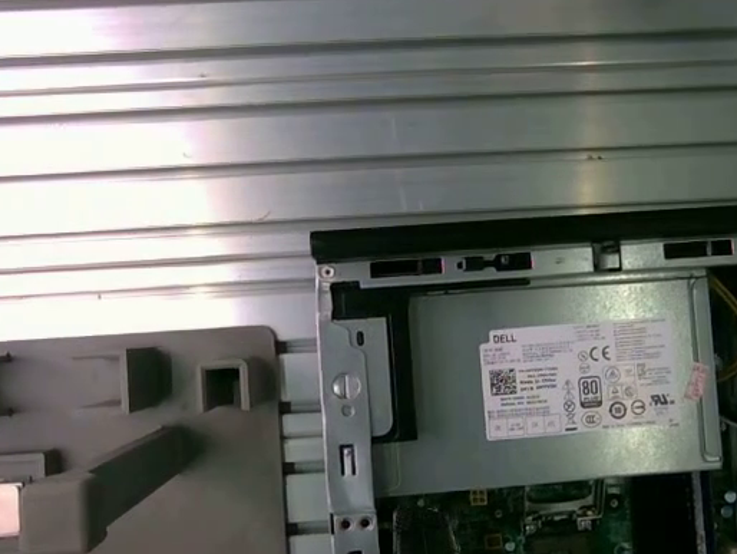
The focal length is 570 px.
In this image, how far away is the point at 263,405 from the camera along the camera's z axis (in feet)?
1.201

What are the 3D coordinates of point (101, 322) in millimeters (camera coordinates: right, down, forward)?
(-176, 30, 378)

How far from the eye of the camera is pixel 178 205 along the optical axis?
15.14 inches

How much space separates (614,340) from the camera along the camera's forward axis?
21.7 cm

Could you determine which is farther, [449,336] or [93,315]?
[93,315]

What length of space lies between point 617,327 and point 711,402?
0.159 ft

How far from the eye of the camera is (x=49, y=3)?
0.398 metres

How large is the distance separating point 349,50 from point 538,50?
0.130 m

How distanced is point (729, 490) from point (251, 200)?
1.191 feet

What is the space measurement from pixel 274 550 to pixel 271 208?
0.223m

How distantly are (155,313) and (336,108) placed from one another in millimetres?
182

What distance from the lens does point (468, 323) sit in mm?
218

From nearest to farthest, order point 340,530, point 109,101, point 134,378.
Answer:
point 340,530 → point 134,378 → point 109,101

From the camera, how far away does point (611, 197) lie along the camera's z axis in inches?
15.09

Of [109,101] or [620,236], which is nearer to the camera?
[620,236]

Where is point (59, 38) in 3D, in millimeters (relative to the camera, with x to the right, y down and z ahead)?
(-208, -160, 396)

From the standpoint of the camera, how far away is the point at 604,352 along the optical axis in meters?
0.217

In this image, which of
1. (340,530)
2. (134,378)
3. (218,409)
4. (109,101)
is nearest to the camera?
(340,530)

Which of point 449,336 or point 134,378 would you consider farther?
point 134,378

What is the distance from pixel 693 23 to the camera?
395 mm

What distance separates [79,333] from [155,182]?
0.365ft

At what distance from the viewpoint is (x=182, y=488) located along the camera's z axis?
36.1 centimetres

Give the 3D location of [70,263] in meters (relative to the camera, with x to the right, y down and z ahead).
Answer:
(-0.197, -0.009, 0.382)
